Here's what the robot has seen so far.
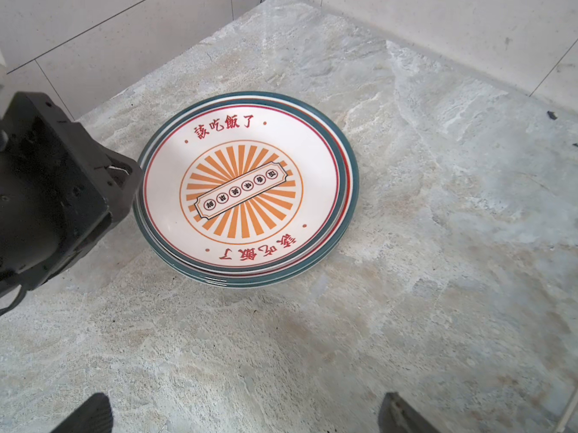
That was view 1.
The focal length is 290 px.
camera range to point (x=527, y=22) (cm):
37.8
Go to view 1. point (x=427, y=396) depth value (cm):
20.7
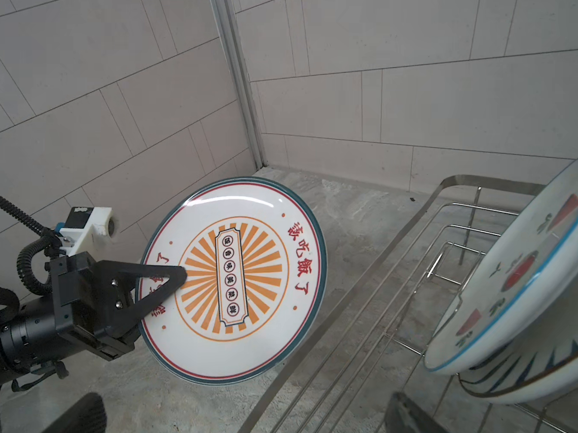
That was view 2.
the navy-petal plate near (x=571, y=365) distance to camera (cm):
18.2
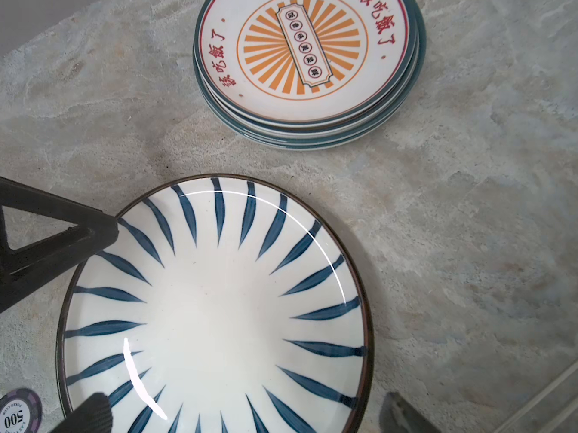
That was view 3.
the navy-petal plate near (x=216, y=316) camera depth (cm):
20.5
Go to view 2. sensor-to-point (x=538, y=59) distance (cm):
44.0
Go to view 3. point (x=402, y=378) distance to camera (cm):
21.3
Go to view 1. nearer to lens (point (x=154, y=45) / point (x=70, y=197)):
point (x=70, y=197)
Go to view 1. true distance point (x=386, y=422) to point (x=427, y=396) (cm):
14.7
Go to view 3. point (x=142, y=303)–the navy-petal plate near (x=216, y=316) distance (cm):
5.8
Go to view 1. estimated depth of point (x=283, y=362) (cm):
20.8
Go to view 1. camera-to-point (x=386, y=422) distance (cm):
8.8
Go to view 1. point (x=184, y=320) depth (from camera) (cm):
21.7
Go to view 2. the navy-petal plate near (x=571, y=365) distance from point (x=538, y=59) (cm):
39.1
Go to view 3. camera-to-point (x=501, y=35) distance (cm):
32.4
